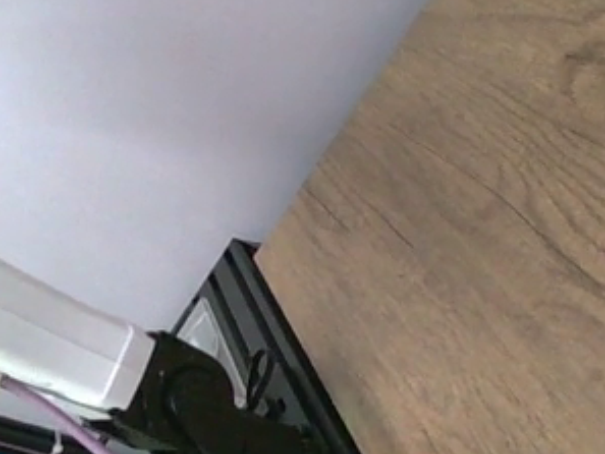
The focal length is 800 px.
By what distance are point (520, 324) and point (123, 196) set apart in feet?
1.427

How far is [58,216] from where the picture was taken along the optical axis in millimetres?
751

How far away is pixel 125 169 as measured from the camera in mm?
750

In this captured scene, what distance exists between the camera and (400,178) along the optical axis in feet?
2.019

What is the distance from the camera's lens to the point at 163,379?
474 mm

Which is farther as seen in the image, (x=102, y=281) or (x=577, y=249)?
(x=102, y=281)

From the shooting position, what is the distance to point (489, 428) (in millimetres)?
433

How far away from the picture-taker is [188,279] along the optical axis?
2.711 ft

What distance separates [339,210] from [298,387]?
15.6cm

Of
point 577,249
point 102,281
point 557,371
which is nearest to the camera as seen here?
point 557,371

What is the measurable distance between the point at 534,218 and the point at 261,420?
0.220 m

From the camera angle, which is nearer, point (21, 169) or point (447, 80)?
point (447, 80)

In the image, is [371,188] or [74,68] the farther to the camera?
[74,68]

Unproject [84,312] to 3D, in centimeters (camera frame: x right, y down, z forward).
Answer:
(-12.5, 5.0, 46.4)

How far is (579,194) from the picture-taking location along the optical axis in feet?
1.501

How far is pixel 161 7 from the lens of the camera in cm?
69.6

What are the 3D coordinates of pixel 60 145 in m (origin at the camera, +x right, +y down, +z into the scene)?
(-0.210, -0.069, 0.722)

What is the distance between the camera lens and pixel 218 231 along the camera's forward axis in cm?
80.8

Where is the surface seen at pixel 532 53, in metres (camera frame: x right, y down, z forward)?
(0.158, -0.117, 0.551)

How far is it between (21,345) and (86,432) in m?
0.082

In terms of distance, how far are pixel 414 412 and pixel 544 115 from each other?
20.8 centimetres

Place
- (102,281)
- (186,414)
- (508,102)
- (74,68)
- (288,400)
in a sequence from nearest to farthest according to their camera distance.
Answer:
(186,414)
(508,102)
(288,400)
(74,68)
(102,281)

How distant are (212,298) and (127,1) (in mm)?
278
